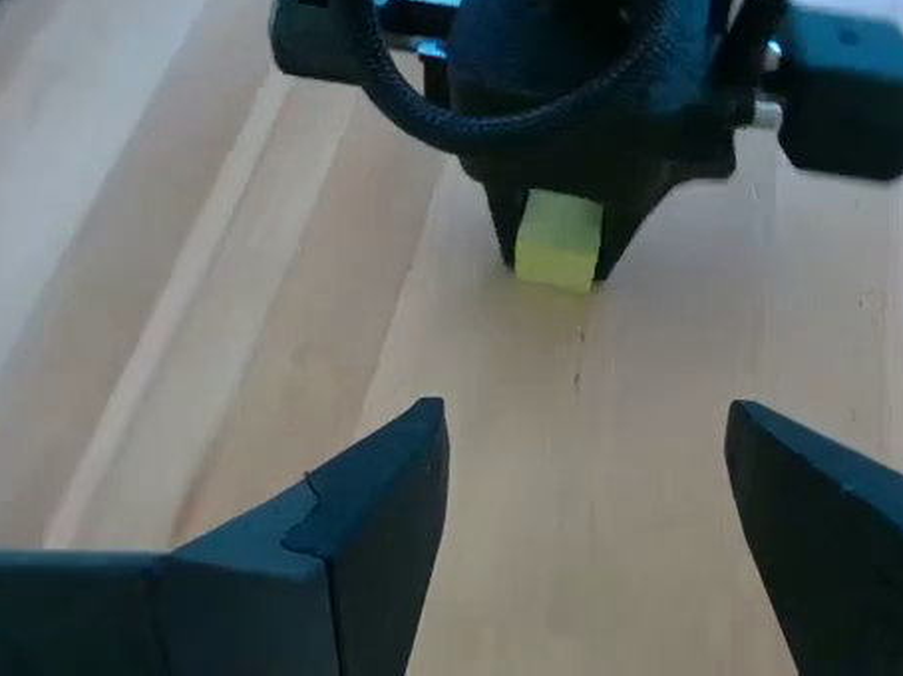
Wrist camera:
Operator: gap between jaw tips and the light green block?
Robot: around 0.135 m
